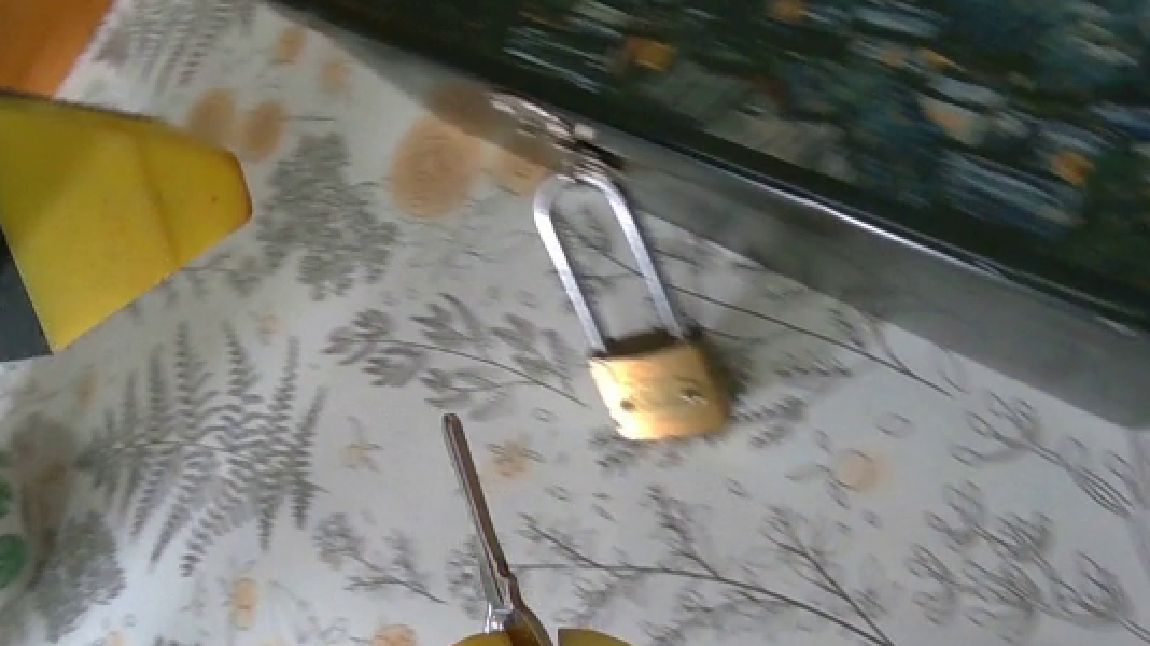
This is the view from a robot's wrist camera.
In relation to the dark box at [899, 72], is the padlock at [655, 377] right or left in the image?
Answer: left
Looking at the frame, which way is the dark box at [899, 72] from the padlock at [655, 377], up or down?
Answer: up
width of the padlock at [655, 377] more than 0.05 m?
Answer: no
Is the dark box at [899, 72] a place that the padlock at [655, 377] reaches by moving closer to the camera or farther from the camera?
Answer: closer
